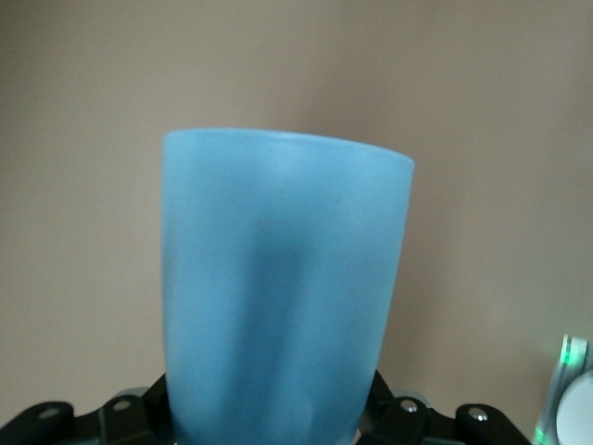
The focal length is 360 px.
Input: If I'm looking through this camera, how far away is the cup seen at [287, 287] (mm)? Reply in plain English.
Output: Measured from the camera, the cup seen at [287, 287] is 88 mm away.
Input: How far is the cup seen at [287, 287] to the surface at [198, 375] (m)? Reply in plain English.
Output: The direct distance between the cup seen at [287, 287] and the surface at [198, 375] works out to 0.036 m.
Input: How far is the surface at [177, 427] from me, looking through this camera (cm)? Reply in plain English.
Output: The estimated depth of the surface at [177, 427] from the camera is 10.8 cm.
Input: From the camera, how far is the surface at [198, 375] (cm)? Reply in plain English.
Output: Along the camera's viewing axis, the surface at [198, 375] is 9.6 cm out.
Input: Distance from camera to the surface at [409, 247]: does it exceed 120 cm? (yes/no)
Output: no
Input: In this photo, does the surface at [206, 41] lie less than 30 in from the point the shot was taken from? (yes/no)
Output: yes
